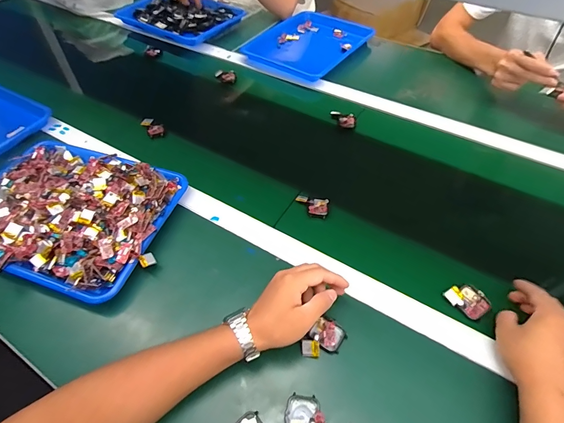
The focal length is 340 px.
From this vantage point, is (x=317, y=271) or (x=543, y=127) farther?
(x=543, y=127)

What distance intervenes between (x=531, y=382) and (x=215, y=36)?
0.961 m

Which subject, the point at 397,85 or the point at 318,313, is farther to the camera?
the point at 397,85

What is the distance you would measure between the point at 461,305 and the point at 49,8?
146.8 centimetres

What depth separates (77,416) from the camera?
0.321 m

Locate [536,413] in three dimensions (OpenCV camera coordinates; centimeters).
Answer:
(25.5, 20.3, 34.4)

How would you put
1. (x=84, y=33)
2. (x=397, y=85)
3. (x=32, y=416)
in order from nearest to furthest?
1. (x=32, y=416)
2. (x=397, y=85)
3. (x=84, y=33)

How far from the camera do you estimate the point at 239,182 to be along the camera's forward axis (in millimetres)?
742

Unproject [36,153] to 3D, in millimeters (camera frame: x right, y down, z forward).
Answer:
(-450, -105, 602)

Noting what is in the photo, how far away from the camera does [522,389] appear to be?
0.367m

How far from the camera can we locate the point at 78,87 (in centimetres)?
131.5

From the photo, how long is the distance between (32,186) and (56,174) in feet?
0.146

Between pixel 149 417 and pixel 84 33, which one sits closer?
pixel 149 417

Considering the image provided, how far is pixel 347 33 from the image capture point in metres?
0.941

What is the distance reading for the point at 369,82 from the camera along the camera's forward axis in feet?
3.179

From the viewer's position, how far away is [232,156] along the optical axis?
1289mm

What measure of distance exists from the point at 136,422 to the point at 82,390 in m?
0.065

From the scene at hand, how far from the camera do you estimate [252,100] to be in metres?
1.230

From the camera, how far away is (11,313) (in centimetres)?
45.0

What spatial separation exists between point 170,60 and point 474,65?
0.772 metres

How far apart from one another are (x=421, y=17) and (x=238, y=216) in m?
2.143

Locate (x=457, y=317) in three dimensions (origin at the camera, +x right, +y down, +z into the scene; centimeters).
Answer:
(23.5, 14.3, 45.6)

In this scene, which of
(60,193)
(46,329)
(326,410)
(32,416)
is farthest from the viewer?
(60,193)
